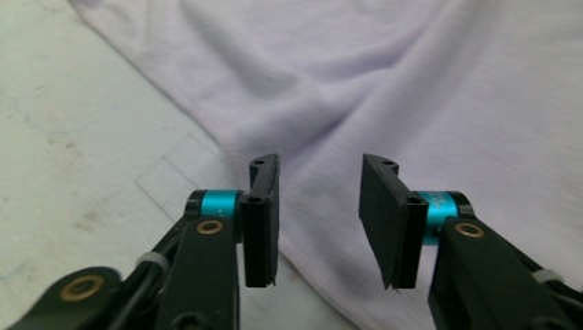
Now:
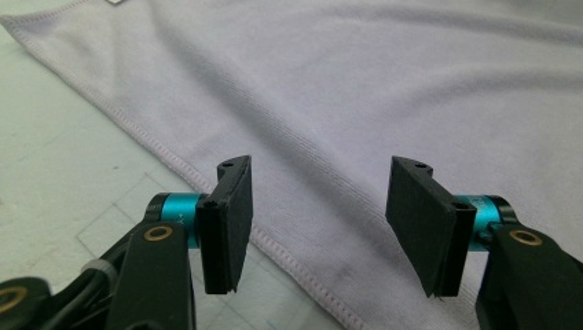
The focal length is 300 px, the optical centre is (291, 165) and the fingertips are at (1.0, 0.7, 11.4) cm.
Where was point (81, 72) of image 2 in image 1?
[121, 36]
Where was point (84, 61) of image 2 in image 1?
[124, 26]
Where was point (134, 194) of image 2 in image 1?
[179, 150]
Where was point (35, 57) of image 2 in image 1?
[89, 25]
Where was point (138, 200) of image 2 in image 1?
[183, 154]
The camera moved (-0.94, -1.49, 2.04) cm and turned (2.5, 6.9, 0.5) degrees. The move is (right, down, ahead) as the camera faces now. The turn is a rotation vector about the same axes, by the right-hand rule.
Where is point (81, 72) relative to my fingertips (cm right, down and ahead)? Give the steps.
Match in image 1: (121, 36)
Lens distortion: too large to triangulate
Depth by eye ≈ 18.6 cm
Right of the camera ≈ -13.2 cm
Down from the camera ≈ -5.8 cm
Offset = (right, down, depth) - fingertips = (-13.2, -5.8, 18.6) - (1.0, 0.7, 11.4) = (-14.2, -6.5, 7.2) cm
Would the fingertips close on that exact spot? no
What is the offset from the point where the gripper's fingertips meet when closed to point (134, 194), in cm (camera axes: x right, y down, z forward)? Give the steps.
Match in image 1: (179, 150)
Lens distortion: small
Corrected for the turn = (179, 150) rotated by (-2.5, -6.9, -0.5) degrees = (136, 164)
Shift in y = 164 - 194 = -30 px
Pixels from centre = 164 - 165 = -1 px
Depth = (focal length · move down - pixels from centre · move ahead) / shift = (300 · (-1.49) - (-1) · 2.04) / (-30) = (-447 - (-2.04)) / (-30) = -444.96 / (-30) = 14.8 cm
Right of the camera ≈ -7.9 cm
Down from the camera ≈ 1.5 cm
Offset = (right, down, depth) - fingertips = (-7.9, 1.5, 14.8) - (1.0, 0.7, 11.4) = (-8.9, 0.8, 3.4) cm
Would the fingertips close on that exact spot? no
